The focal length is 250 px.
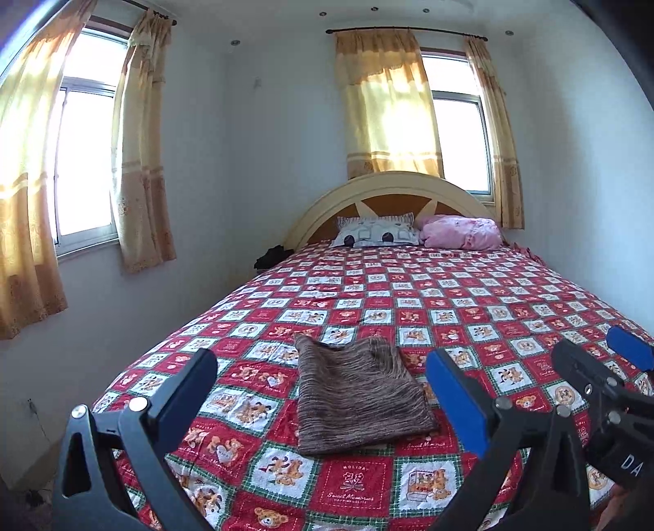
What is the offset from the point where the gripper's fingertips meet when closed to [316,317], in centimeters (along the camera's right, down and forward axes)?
(-0.8, 7.8, 59.0)

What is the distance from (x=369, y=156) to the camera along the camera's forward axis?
5.945ft

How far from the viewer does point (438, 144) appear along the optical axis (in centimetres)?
164.7

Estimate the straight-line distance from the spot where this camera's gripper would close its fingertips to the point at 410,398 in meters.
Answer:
0.281

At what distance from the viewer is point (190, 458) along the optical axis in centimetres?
25.4

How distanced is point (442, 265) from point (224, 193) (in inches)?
72.79

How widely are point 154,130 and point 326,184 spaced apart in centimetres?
141.7

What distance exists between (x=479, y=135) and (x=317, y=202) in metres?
1.610

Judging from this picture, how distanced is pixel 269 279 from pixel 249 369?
693 mm

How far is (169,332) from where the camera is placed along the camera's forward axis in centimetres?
136.8

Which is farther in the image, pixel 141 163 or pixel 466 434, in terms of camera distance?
pixel 141 163

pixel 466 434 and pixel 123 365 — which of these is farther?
pixel 123 365

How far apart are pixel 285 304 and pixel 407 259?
76.5 centimetres

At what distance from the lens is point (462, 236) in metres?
1.423

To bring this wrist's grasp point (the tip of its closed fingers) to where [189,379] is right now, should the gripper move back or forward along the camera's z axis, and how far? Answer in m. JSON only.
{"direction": "back", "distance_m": 0.046}

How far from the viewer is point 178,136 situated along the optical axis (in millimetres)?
1372

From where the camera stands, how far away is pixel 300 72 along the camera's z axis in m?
1.745

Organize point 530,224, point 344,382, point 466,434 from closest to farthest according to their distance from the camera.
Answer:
point 466,434 < point 344,382 < point 530,224

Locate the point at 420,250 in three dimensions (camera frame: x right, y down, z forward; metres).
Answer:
(0.621, -0.167, 1.442)

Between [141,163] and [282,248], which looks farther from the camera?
[282,248]

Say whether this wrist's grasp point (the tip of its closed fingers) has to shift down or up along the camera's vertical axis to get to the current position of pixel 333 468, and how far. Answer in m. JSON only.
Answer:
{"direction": "down", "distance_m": 0.213}

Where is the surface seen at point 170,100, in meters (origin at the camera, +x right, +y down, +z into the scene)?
(-1.068, -1.270, 1.205)

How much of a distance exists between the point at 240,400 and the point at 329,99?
7.481 ft

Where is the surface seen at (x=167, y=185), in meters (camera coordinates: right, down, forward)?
(-1.000, -0.612, 1.341)

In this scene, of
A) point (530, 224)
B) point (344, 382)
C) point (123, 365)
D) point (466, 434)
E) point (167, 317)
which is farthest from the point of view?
point (530, 224)

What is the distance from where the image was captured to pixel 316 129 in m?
1.894

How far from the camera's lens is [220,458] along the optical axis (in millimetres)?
262
